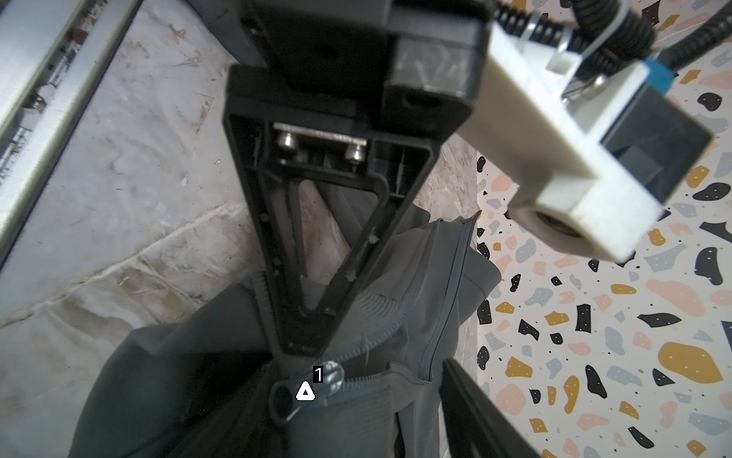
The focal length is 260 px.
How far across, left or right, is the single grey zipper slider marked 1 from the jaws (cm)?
left by 1.8 centimetres

